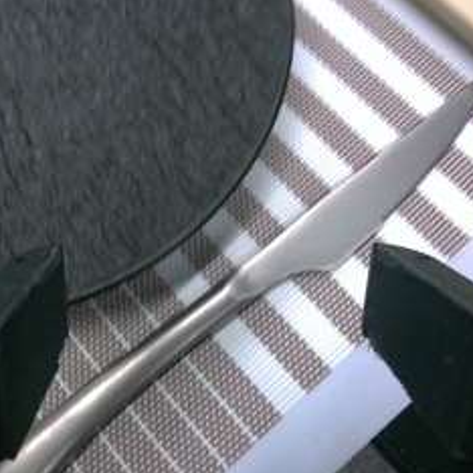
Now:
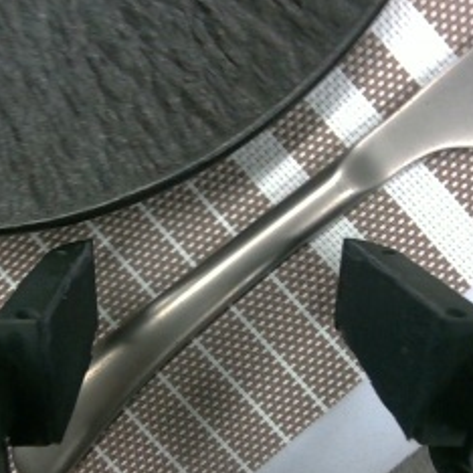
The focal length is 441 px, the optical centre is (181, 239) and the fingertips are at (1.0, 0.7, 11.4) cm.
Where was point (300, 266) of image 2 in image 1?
[206, 353]
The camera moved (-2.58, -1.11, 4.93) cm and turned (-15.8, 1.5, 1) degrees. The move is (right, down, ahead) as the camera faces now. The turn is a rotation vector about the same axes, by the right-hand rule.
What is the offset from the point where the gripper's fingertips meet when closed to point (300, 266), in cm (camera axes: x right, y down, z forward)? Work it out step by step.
Same point in image 1: (206, 353)
Lens distortion: small
Corrected for the turn = (206, 353) rotated by (15.8, -1.5, -1) degrees = (195, 229)
Disparity in x = 195 - 300 = -105 px
Pixels from centre = 195 - 181 = 14 px
Depth = (focal length × move right - pixels from centre × move ahead) / disparity = (441 × (-2.58) - 14 × 4.93) / (-105) = (-1137.78 - 69.02) / (-105) = -1206.8 / (-105) = 11.5 cm
Right of the camera = (x - centre x) × depth / focal length = (300 - 181) × 11.5 / 441 = 3.1 cm
Down from the camera = (y - centre y) × depth / focal length = (266 - 239) × 11.5 / 441 = 0.7 cm
From the fingertips = (right, down, depth) - fingertips = (3.1, 0.7, 11.5) - (1.0, 0.7, 11.4) = (2.1, 0.0, 0.1) cm
Between the fingers? maybe
